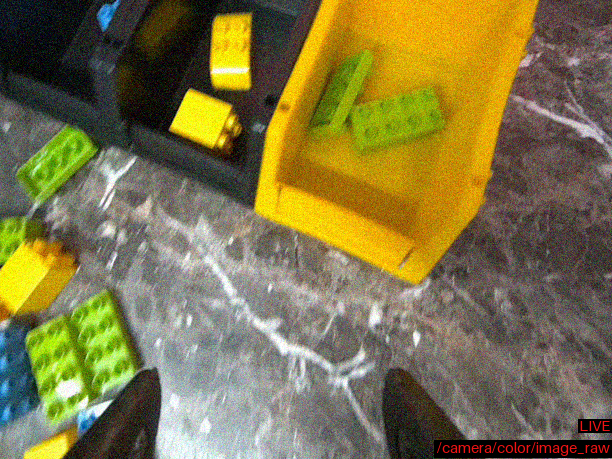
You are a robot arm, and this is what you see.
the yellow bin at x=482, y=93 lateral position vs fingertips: Right 5.2 inches
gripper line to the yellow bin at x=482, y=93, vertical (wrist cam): Up 1.9 inches
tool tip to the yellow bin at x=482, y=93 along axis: 5.7 inches
